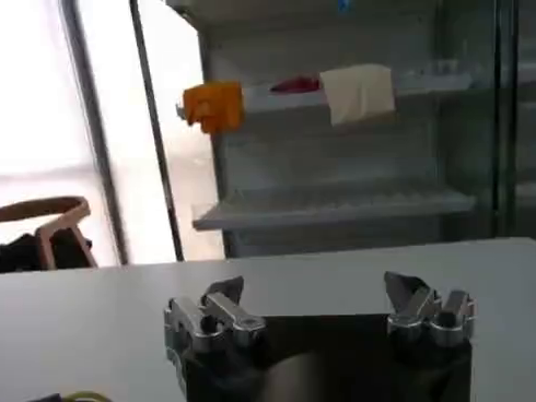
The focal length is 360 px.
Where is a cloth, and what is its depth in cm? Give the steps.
Pixel: (358, 85)
Edges: (327, 98), (391, 86)
Span in the image = √((391 − 327)² + (98 − 86)²) = 65 px
True span ≈ 19.2 cm
Distance = focal length × true span ÷ span in the image = 360 × 19.2 ÷ 65 = 106.3 cm
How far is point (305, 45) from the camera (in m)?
1.430
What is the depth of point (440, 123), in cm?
140.1
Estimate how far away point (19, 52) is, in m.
1.789
